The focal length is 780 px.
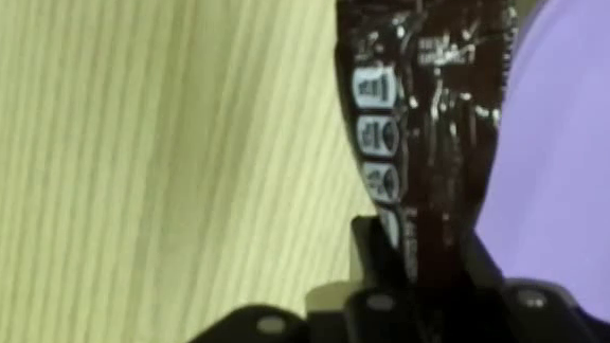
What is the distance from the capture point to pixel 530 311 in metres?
0.13

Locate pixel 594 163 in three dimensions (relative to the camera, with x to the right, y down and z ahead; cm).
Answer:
(10.7, -0.3, 29.3)

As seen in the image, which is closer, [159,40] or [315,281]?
[159,40]

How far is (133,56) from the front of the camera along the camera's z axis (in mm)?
254

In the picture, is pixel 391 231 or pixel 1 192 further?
pixel 1 192

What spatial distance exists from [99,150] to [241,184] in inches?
1.97

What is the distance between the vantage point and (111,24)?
25.0 cm

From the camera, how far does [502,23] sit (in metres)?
0.13

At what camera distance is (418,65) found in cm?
13.2

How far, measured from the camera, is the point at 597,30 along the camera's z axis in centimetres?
27.9

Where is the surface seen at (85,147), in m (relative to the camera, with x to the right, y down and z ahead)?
(-0.074, -0.008, 0.258)

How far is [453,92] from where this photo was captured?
132mm

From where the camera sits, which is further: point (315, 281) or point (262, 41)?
point (315, 281)

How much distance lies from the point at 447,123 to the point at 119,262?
16.8 cm

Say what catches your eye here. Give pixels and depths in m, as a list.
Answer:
- dark brown wrapped bar (425,57): 0.132 m
- purple plate (592,97): 0.286 m

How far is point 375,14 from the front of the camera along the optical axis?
133mm

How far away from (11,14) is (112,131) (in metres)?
0.05

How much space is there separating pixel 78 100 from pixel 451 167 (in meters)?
0.16
